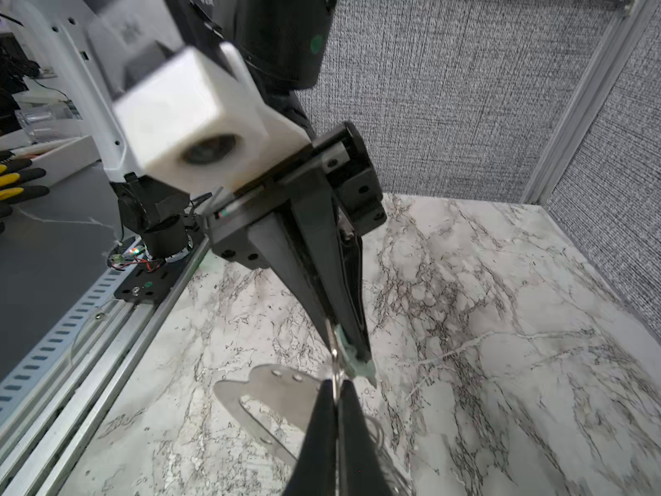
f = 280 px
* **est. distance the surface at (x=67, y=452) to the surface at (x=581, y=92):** 0.957 m
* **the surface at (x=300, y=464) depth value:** 0.063 m
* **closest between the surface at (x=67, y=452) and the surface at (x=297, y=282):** The surface at (x=297, y=282)
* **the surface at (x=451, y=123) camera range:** 0.622 m
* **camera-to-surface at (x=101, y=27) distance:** 0.076 m
